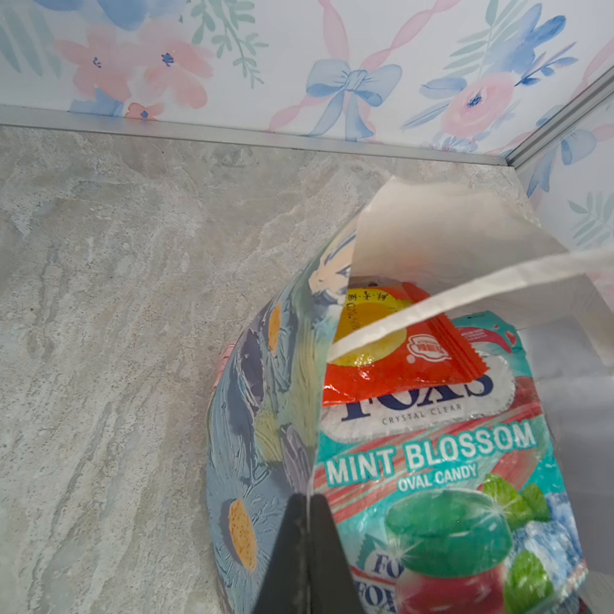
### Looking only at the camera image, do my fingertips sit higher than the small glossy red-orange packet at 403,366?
No.

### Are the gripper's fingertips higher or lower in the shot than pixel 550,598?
The gripper's fingertips are higher in the shot.

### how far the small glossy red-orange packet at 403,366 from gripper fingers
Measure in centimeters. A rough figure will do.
Estimated at 9 cm.

